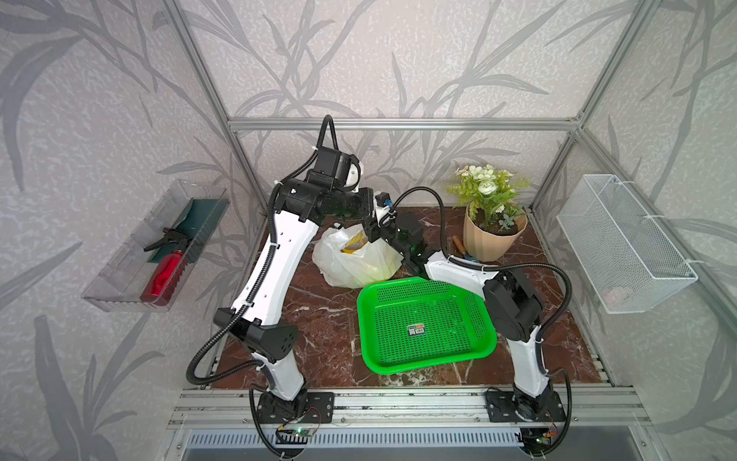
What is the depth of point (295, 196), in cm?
46.9
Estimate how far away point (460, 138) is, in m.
1.029
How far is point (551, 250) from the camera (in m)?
1.141
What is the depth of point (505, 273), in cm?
57.2
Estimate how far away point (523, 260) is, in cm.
105.9
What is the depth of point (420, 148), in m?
1.061
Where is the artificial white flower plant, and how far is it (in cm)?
(488, 192), 85.7 cm
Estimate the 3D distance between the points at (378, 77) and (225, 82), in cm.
47.1
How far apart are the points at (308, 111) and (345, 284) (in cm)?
58.7
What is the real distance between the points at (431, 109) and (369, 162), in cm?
30.3
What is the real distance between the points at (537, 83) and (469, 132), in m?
0.242
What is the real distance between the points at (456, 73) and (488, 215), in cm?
45.5
